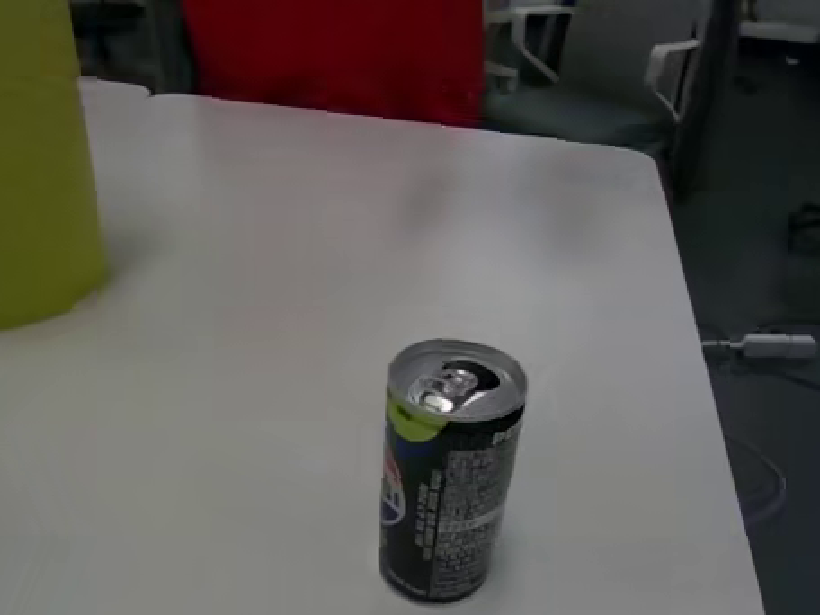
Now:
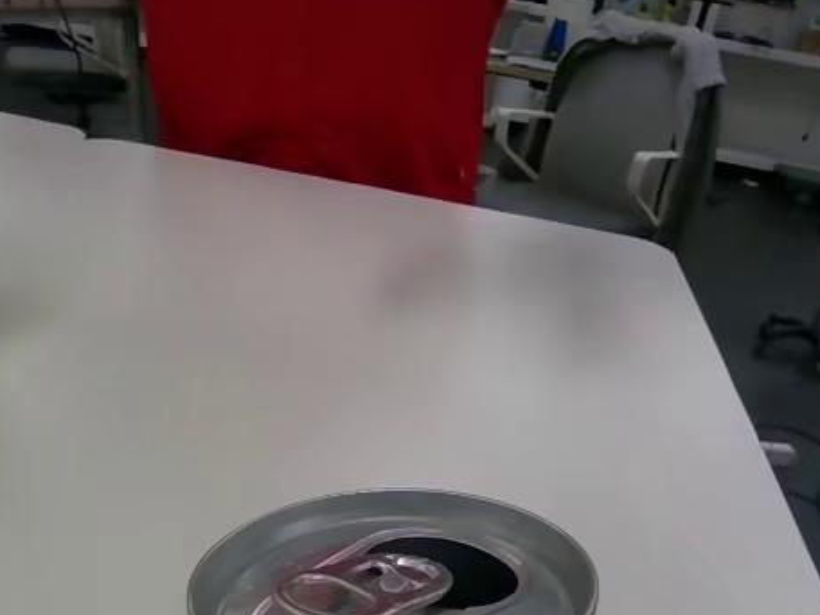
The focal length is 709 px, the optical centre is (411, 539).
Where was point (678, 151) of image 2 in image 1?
[699, 40]
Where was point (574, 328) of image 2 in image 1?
[555, 232]
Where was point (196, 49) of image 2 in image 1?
[234, 5]
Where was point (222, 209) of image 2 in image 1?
[271, 152]
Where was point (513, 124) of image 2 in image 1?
[531, 21]
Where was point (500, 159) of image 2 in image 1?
[520, 60]
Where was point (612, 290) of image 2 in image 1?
[591, 198]
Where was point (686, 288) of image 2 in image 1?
[655, 192]
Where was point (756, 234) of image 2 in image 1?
[793, 118]
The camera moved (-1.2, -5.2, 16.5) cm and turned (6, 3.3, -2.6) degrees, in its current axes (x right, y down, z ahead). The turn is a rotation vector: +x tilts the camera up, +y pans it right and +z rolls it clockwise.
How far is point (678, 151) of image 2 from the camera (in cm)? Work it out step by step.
In image 1: (699, 40)
Lens distortion: small
Corrected for the turn = (699, 40) rotated by (-6, -3.3, 2.6) degrees = (655, 164)
Shift in x = 655 - 678 = -23 px
Pixels from centre = 655 - 411 = 244 px
Depth = (focal length * move right - pixels from centre * move ahead) / shift = (709 * (-1.2) - 244 * 16.5) / (-23) = (-850.8 - 4026) / (-23) = -4876.8 / (-23) = 212.0 cm
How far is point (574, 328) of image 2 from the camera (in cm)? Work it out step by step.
In image 1: (555, 232)
Lens distortion: small
Corrected for the turn = (555, 232) rotated by (-6, -3.3, 2.6) degrees = (520, 325)
Shift in x = 520 - 574 = -54 px
Pixels from centre = 520 - 411 = 109 px
Depth = (focal length * move right - pixels from centre * move ahead) / shift = (709 * (-1.2) - 109 * 16.5) / (-54) = (-850.8 - 1798.5) / (-54) = -2649.3 / (-54) = 49.1 cm
